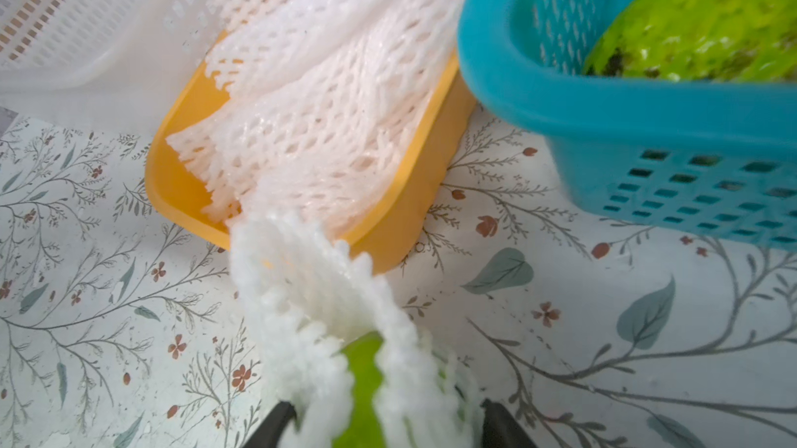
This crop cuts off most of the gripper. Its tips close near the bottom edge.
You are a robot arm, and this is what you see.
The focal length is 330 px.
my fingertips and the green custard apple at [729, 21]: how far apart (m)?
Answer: About 0.151 m from the green custard apple at [729, 21].
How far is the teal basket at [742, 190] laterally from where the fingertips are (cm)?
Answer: 10.1 cm right, roughly.
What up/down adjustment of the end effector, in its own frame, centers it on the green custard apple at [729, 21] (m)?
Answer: The up/down move of the end effector in its own frame that lines it up with the green custard apple at [729, 21] is 0.098 m up.
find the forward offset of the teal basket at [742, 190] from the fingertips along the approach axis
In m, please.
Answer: About 0.029 m.
